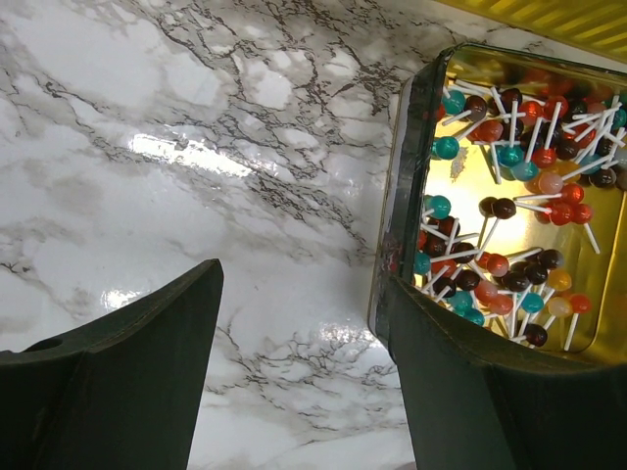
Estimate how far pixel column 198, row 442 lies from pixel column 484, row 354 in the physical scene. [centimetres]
22.8 centimeters
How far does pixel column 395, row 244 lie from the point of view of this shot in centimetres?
21.5 centimeters
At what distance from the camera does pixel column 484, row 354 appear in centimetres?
7.4 centimeters
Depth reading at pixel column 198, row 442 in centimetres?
24.4 centimeters
